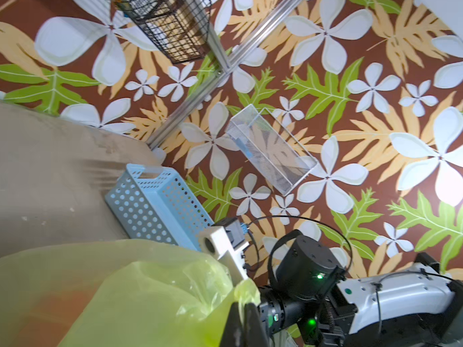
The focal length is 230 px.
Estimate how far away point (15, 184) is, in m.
0.328
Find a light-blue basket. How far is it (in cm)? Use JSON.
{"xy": [175, 213], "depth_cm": 63.3}
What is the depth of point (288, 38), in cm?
77.4
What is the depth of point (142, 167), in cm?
48.1
